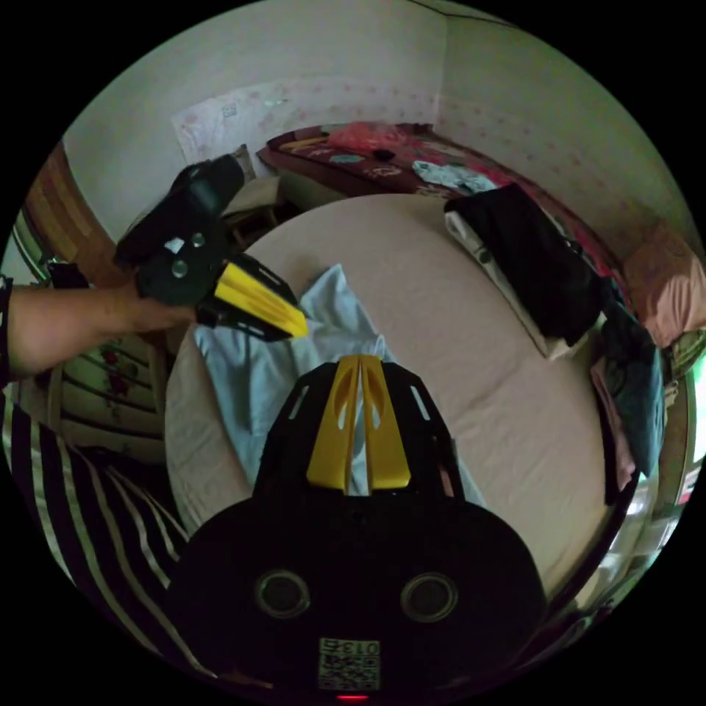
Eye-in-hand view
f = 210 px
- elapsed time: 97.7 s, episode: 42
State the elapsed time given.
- The elapsed time is 97.7 s.
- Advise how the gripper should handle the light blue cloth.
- Pinch it gently by an edge or corner and lift slowly so it doesn't bunch up.
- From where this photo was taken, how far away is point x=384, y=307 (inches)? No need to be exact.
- Roughly 11 inches from the viewpoint.
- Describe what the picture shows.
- A fisheye view shows two black grippers with yellow jaws, one held by a person's hand, over a light blue cloth on a round, beige-covered table, with more fabric items piled at the right and a bed behind.
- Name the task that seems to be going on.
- Folding laundry
